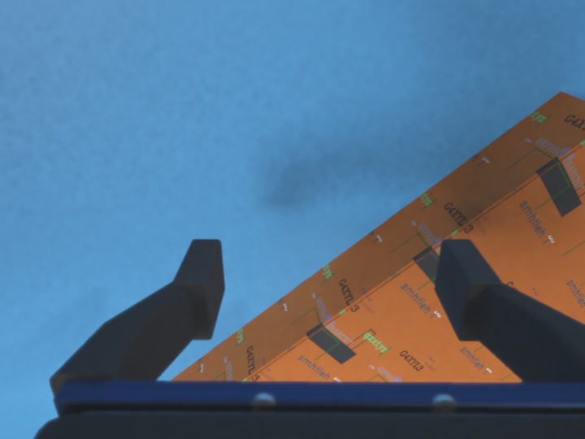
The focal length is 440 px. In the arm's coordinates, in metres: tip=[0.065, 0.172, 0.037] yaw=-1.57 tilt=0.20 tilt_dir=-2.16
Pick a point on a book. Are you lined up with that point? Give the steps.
Book: pixel (396, 265)
Where the gripper would land: (300, 187)
Offset right in the picture ~ 0.037 m
Offset up in the picture ~ -0.026 m
Picture right, in the arm's axes = (cos(yaw), sin(yaw)) = (cos(-1.57), sin(-1.57)) = (0.001, -1.000)
Picture up, in the arm's axes = (-sin(yaw), cos(yaw)) = (1.000, 0.001)
Move = offset right * picture right + offset up * picture up = 0.037 * (0.001, -1.000) + (-0.026) * (1.000, 0.001) = (-0.026, -0.037) m
New position = tip + move = (0.065, 0.172) + (-0.026, -0.037) = (0.039, 0.135) m
Length of the move = sqrt((-0.026)**2 + (-0.037)**2) = 0.045 m
Lined up (within 0.02 m)? 0.045 >= 0.02, so no
